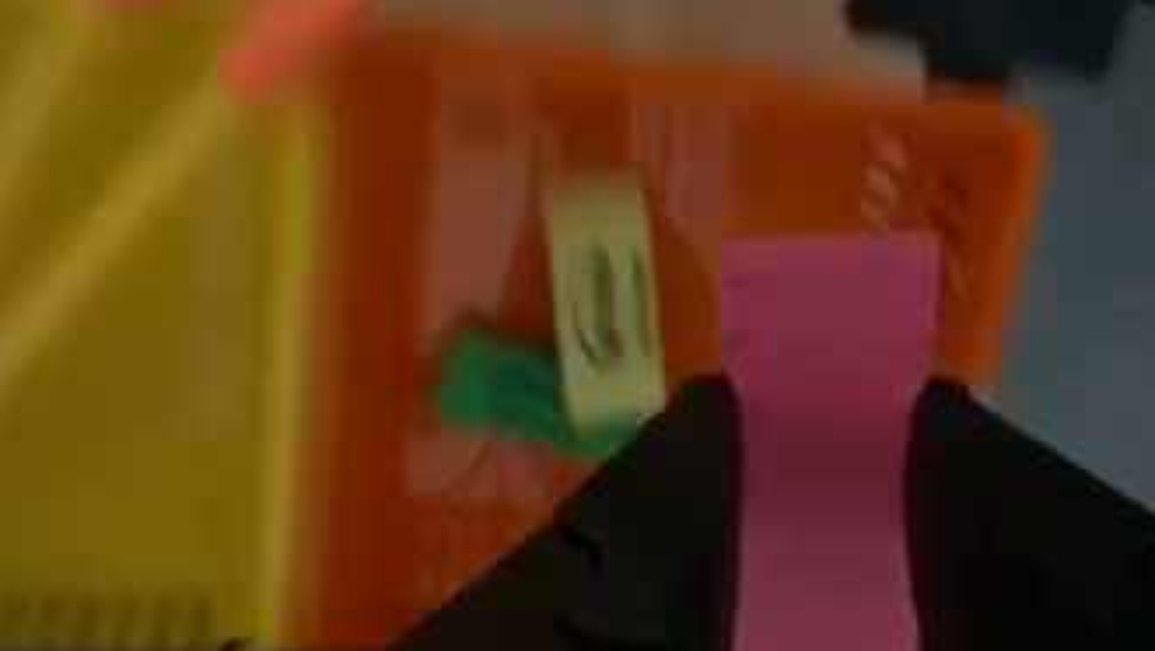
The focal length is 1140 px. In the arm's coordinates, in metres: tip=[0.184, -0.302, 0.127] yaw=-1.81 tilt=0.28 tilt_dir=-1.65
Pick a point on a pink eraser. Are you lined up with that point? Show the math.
Pink eraser: pixel (824, 435)
Going straight down, the gripper lands at: (833, 438)
Offset right in the picture ≈ -0.001 m
Offset up in the picture ≈ 0.002 m
Picture right, in the arm's axes = (cos(yaw), sin(yaw)) = (cos(-1.81), sin(-1.81)) = (-0.237, -0.972)
Picture up, in the arm's axes = (-sin(yaw), cos(yaw)) = (0.972, -0.237)
Move = offset right × picture right + offset up × picture up = -0.001 × (-0.237, -0.972) + 0.002 × (0.972, -0.237) = (0.002, 0.000) m
Goal = tip + move = (0.184, -0.302) + (0.002, 0.000) = (0.186, -0.302) m
Distance to move = √(0.002² + 0.000²) = 0.002 m
Lined up (within 0.02 m)? 0.002 < 0.02, so yes
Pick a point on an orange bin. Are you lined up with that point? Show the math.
Orange bin: pixel (806, 201)
Going straight down, the gripper lands at: (833, 438)
Offset right in the picture ≈ 0.044 m (measured parallel to the ground, though from here the point appears left of the landing spot)
Offset up in the picture ≈ -0.015 m (measured parallel to the ground, though from here the point appears above the landing spot)
Picture right, in the arm's axes = (cos(yaw), sin(yaw)) = (cos(-1.81), sin(-1.81)) = (-0.237, -0.972)
Picture up, in the arm's axes = (-sin(yaw), cos(yaw)) = (0.972, -0.237)
Move = offset right × picture right + offset up × picture up = 0.044 × (-0.237, -0.972) + (-0.015) × (0.972, -0.237) = (-0.025, -0.039) m
Goal = tip + move = (0.184, -0.302) + (-0.025, -0.039) = (0.159, -0.341) m
Distance to move = √((-0.025)² + (-0.039)²) = 0.046 m
Lined up (within 0.02 m)? 0.046 ≥ 0.02, so no
